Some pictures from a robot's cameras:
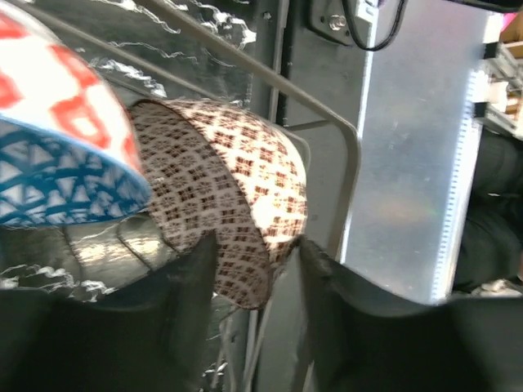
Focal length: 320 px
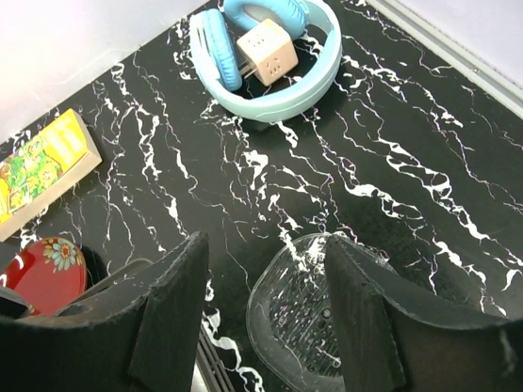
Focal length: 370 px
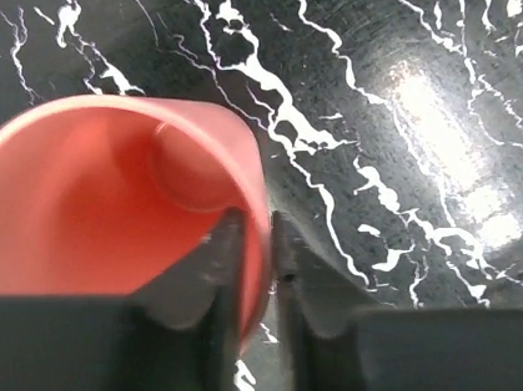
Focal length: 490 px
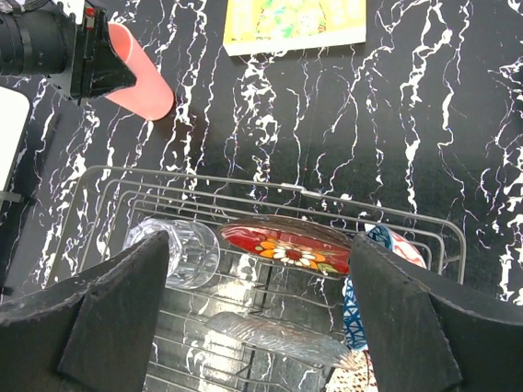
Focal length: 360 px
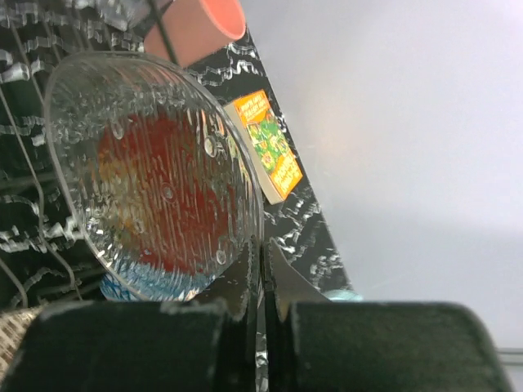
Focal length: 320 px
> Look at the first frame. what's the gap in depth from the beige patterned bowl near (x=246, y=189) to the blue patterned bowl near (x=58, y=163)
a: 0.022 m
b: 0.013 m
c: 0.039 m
c
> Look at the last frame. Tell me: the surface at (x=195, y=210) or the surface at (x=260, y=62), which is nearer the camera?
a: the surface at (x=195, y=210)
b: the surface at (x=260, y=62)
a
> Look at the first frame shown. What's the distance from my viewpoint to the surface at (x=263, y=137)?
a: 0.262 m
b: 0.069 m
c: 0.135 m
c
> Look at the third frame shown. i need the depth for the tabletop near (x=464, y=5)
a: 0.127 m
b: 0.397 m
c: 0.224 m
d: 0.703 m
c
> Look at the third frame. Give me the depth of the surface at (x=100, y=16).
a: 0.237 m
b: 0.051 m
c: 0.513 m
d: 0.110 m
a
